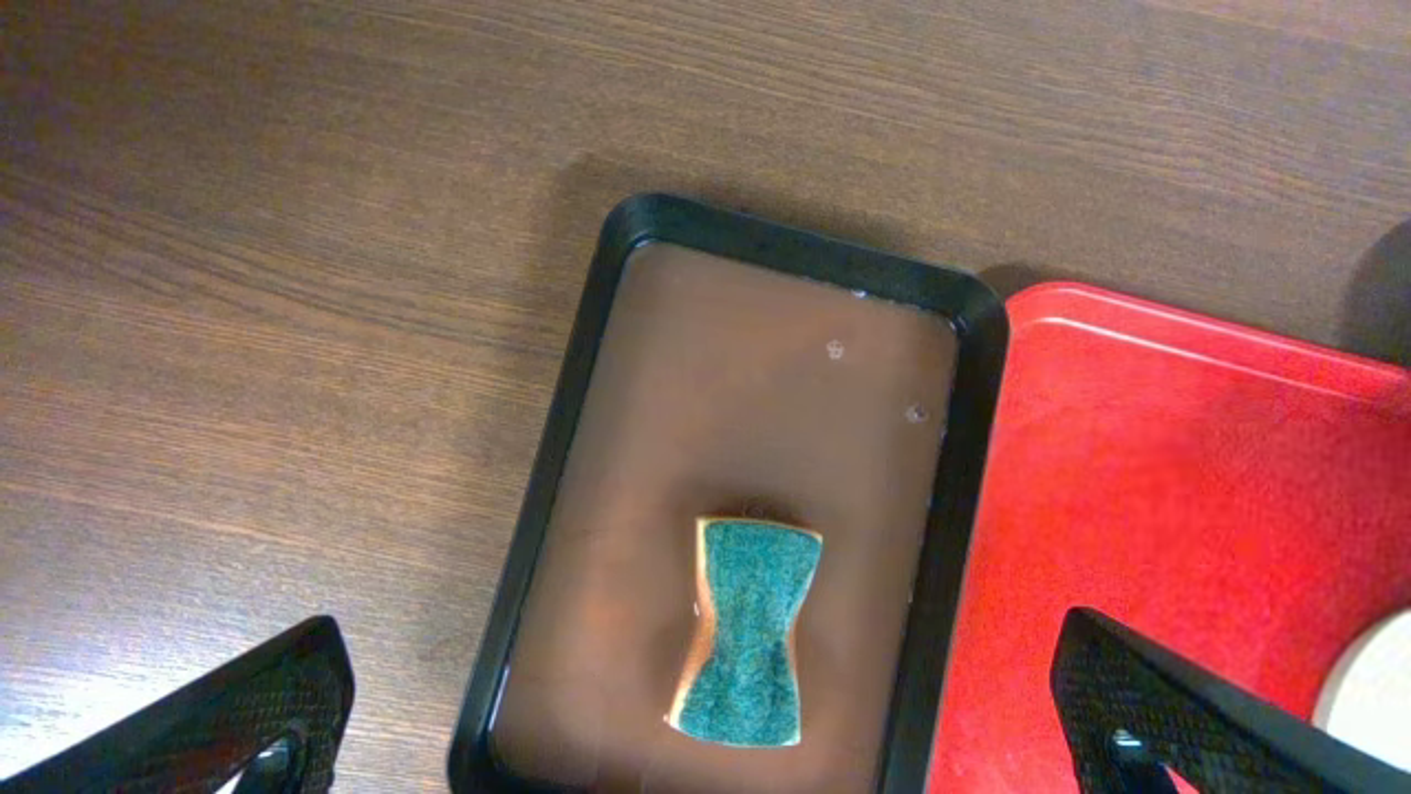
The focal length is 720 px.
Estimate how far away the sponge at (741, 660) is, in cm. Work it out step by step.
True size ≈ 9.0 cm
Endpoints: (732, 746), (758, 521)
Apparent size = √((758 − 732)² + (746 − 521)²) = 226 px
Depth = focal length × true size ÷ apparent size = 720 × 9.0 ÷ 226 = 28.7 cm
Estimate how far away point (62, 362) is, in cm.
32.9
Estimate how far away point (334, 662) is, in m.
0.092
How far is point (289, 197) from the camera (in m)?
0.350
